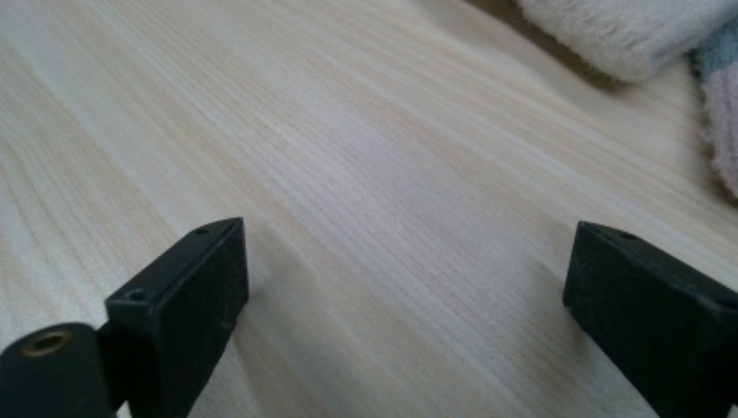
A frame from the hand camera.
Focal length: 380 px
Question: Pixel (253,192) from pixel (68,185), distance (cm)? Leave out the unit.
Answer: 5.9

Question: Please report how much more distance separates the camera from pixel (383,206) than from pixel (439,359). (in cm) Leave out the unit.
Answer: 2.0

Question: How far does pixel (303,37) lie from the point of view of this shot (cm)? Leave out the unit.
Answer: 15.0

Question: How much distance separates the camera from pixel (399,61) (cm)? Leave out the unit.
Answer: 14.3

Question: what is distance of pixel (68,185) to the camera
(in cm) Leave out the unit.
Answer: 11.8

